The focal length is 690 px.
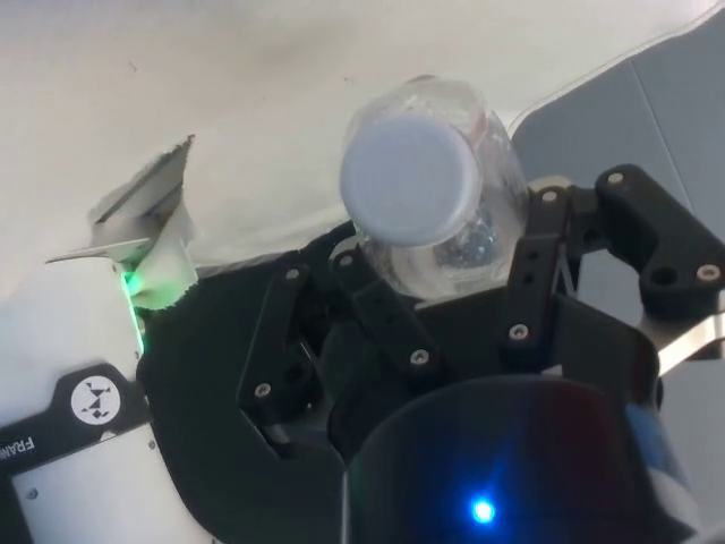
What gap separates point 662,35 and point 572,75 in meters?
0.08

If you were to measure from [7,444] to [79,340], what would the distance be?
90 mm

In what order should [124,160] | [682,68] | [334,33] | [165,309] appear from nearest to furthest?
1. [334,33]
2. [124,160]
3. [165,309]
4. [682,68]

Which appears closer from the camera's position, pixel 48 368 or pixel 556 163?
pixel 48 368

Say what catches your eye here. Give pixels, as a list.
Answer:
- bottle [437,197]

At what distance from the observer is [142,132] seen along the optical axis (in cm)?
39.4

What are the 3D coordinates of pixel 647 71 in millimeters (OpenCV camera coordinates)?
(489, -365, 1202)

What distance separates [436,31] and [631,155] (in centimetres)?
92.6

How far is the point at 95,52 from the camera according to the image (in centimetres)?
29.4

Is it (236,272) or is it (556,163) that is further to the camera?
(556,163)

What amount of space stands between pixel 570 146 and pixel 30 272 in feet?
3.33

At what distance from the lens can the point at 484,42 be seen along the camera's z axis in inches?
18.16

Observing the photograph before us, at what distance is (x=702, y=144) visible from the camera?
1.18m

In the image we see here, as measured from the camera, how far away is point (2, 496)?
51.1 cm

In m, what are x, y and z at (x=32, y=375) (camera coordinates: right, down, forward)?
(-0.245, 0.068, 0.514)

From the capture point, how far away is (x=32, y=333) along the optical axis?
0.51 m

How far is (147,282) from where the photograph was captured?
0.63 m

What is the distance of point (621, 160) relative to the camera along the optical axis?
1235mm
